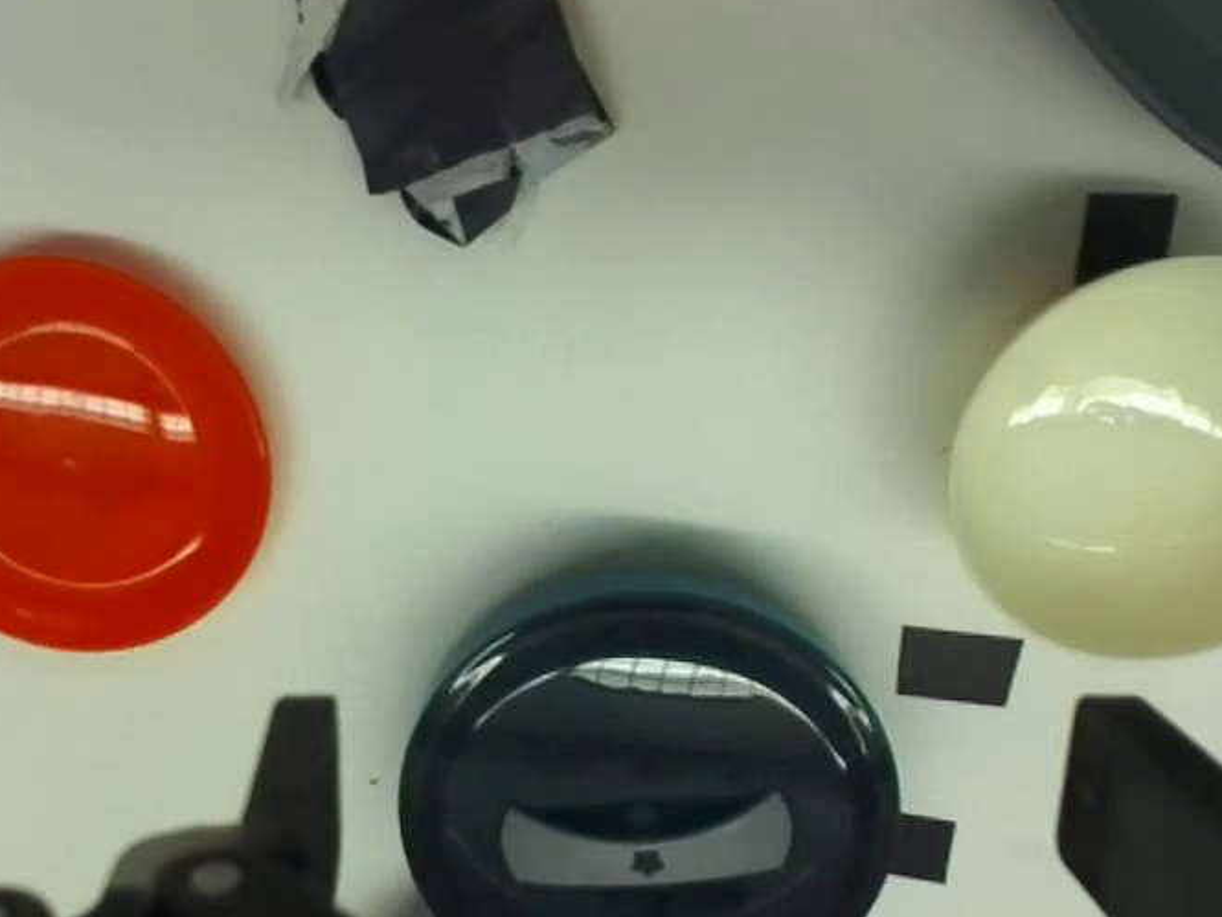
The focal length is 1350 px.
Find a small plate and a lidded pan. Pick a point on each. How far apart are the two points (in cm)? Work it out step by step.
Small plate: pixel (1173, 456), depth ≈ 29.8 cm
Lidded pan: pixel (649, 767), depth ≈ 30.6 cm
Gap in the image plane ≈ 13.4 cm
Depth gap = 30.6 - 29.8 = 0.8 cm
Straight-line distance = sqrt(gap in the image plane^2 + depth gap^2) = sqrt(13.4^2 + 0.8^2) = 13.4 cm
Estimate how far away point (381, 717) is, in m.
0.344
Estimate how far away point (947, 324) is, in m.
0.293
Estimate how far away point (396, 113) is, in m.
0.282
